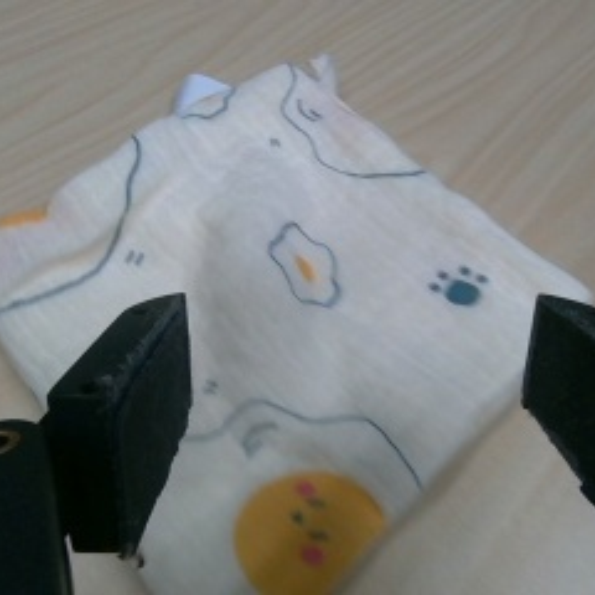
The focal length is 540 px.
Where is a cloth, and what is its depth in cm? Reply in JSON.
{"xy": [259, 207], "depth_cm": 17.0}
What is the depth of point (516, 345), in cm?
16.2
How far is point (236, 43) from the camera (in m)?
0.26
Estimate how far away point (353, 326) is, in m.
0.16
